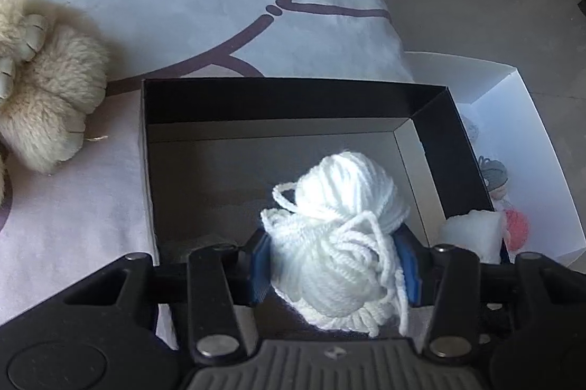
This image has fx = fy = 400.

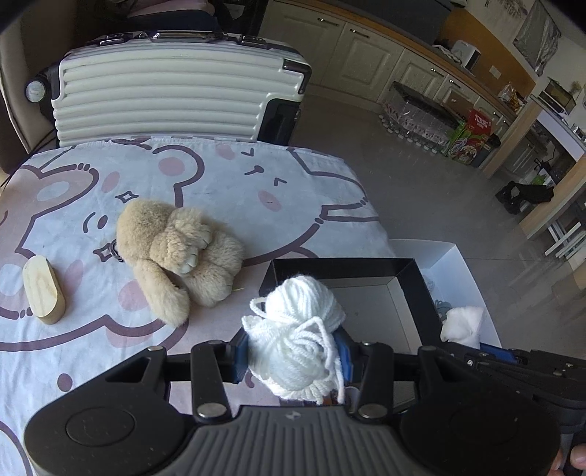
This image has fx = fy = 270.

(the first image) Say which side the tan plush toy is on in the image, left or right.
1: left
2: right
1

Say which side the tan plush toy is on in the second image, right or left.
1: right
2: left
2

